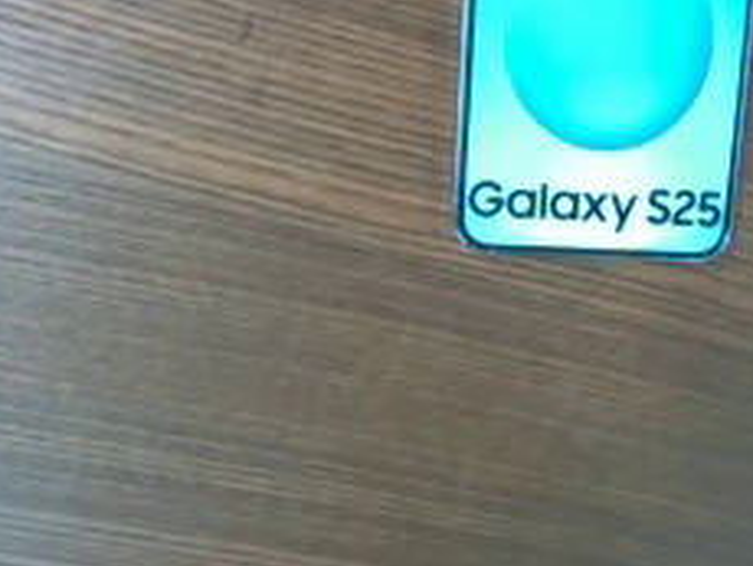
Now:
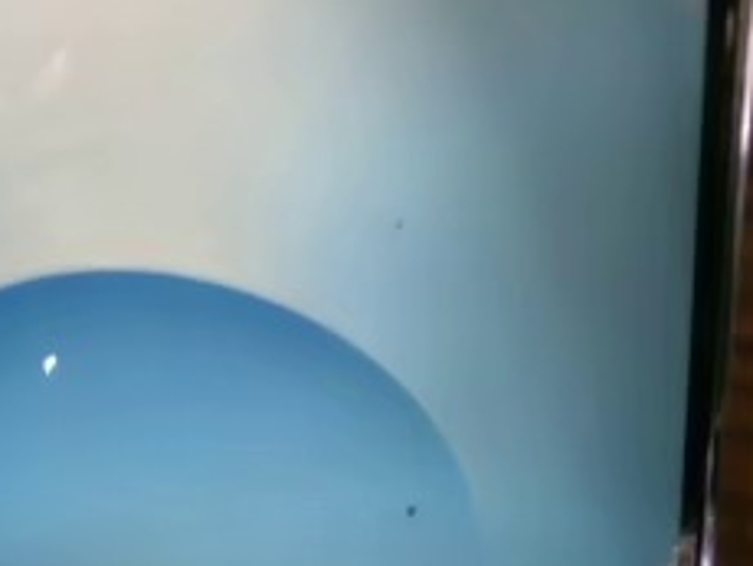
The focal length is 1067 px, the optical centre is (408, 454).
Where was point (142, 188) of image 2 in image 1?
[638, 225]
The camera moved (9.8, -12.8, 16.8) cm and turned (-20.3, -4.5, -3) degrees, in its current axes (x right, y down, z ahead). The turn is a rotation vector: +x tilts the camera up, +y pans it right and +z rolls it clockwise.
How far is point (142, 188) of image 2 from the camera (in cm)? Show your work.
In image 1: (638, 225)
Lens distortion: small
Corrected for the turn = (638, 225) rotated by (20.3, 4.5, 3) degrees = (797, -217)
Disparity in x = 797 − 142 = 655 px
Pixels from centre = 797 − 408 = 389 px
Depth = (focal length × move right − pixels from centre × move ahead) ÷ disparity = (1067 × 9.8 − 389 × 16.8) ÷ 655 = (10456.6 − 6535.2) ÷ 655 = 3921.4 ÷ 655 = 6.0 cm
